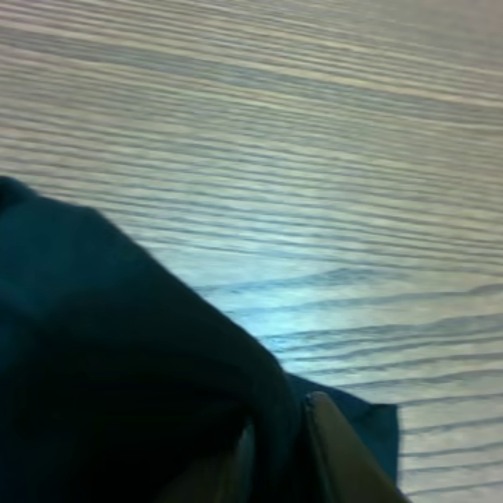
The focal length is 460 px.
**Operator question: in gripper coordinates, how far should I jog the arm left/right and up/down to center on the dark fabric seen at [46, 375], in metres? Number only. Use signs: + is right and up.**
-0.080, -0.032

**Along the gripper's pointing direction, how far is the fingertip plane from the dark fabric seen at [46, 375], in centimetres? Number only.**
5.0

